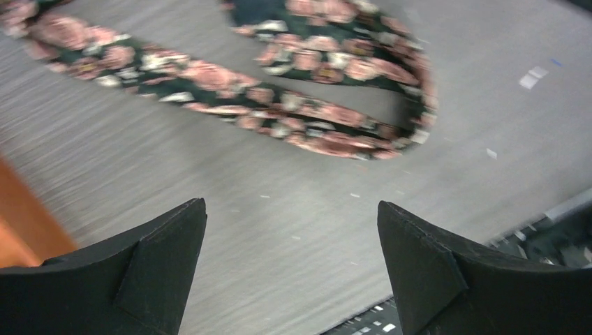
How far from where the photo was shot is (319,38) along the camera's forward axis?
0.283 meters

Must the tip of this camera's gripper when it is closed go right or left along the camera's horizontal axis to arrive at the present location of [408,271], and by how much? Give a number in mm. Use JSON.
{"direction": "right", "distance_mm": 43}

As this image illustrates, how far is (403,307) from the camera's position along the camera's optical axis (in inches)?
4.49

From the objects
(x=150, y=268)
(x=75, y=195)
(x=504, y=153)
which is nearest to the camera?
(x=150, y=268)

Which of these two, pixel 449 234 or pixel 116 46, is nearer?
pixel 449 234

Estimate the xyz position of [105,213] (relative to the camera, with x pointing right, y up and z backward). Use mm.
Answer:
(-192, -44, -302)

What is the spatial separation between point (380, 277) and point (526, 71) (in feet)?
0.888

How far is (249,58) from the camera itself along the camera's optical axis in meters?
0.289

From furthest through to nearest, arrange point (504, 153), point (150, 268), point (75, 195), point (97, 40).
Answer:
point (504, 153) > point (75, 195) > point (97, 40) > point (150, 268)

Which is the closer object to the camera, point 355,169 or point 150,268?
point 150,268

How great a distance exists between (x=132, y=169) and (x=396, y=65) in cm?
27.5

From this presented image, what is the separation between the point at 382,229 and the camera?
0.141 m

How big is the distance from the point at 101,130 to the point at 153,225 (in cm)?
23.6

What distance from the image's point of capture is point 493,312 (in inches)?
2.47

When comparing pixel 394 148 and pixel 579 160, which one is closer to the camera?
pixel 394 148

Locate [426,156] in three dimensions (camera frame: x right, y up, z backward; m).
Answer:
(0.140, 0.014, -0.321)

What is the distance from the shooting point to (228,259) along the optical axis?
0.321 meters

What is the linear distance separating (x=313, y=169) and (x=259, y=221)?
79mm

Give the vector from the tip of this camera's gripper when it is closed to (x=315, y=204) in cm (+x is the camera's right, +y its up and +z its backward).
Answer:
(2.3, -2.0, -17.0)

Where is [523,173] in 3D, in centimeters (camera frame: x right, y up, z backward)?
(25.4, -0.4, -33.3)

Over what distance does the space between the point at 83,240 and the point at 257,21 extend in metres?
0.279

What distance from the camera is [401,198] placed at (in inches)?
12.84

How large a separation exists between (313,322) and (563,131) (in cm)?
35.1

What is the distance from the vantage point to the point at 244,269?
0.324 metres

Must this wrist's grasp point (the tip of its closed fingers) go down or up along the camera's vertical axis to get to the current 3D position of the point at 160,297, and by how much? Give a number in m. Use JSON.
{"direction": "down", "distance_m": 0.024}

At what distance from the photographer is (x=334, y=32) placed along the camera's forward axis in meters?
0.280

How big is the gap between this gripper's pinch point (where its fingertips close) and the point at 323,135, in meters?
0.165
